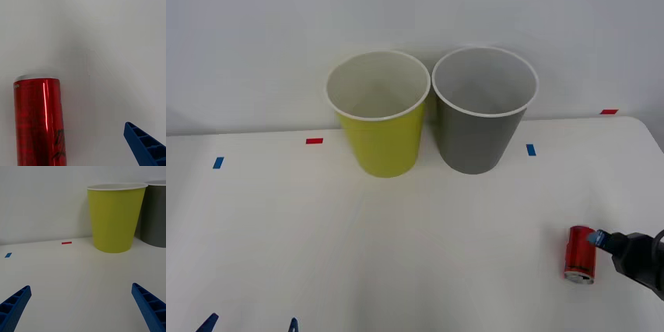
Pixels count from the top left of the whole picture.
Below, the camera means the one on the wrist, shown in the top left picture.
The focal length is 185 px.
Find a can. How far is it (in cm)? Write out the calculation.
Position in the image: (39, 128)
Edges: (15, 131), (63, 127)
Size in pixels = √((63 - 15)² + (131 - 127)²) = 48 px
Real size ≈ 5.0 cm
Distance = focal length × real size / size in pixels = 185 × 5.0 / 48 = 19.3 cm
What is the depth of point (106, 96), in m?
0.220
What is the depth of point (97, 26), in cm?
23.5
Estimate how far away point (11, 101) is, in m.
0.242
